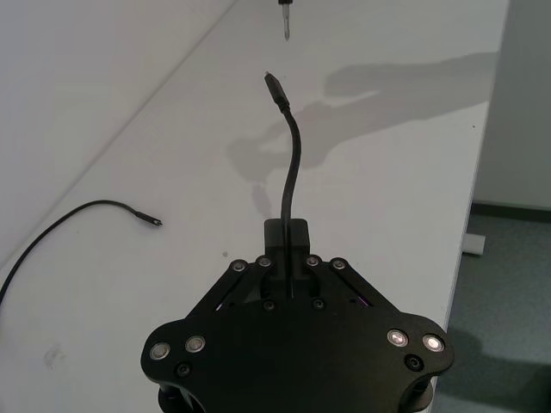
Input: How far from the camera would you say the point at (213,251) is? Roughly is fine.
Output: About 31 centimeters
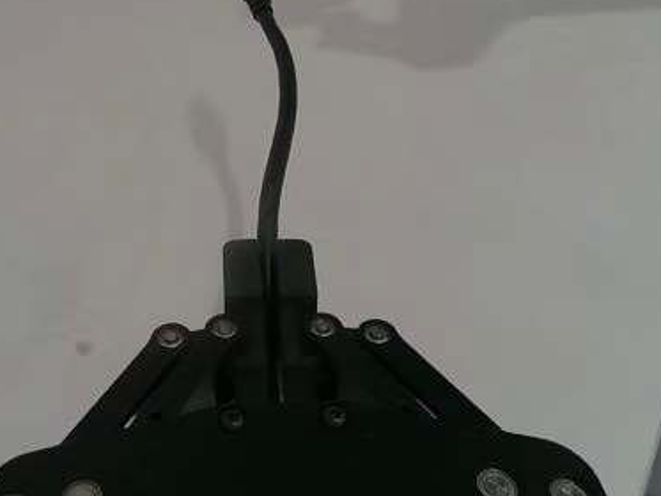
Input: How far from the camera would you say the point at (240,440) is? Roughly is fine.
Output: About 11 centimeters
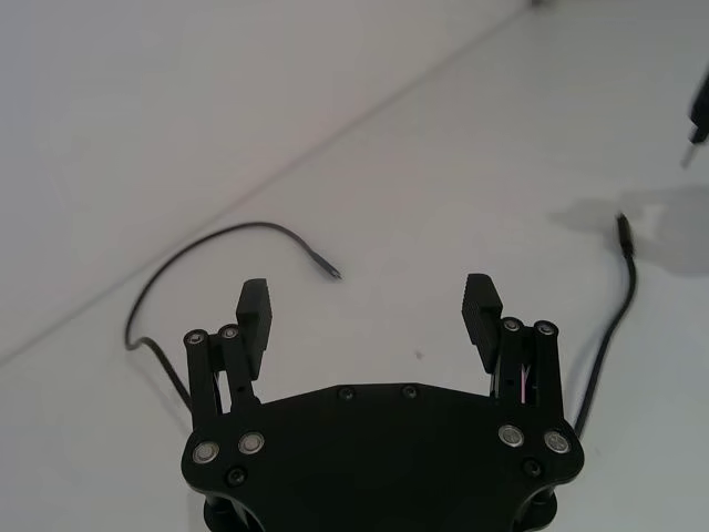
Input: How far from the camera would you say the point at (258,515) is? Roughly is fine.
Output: About 9 centimeters
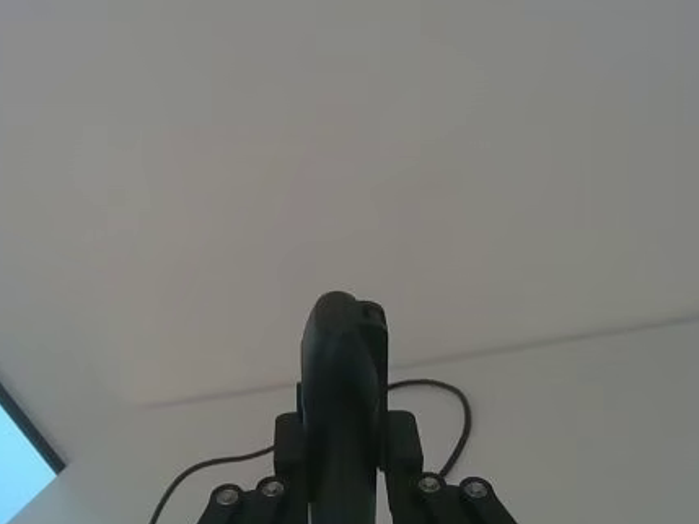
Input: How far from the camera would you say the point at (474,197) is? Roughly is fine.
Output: About 54 centimeters
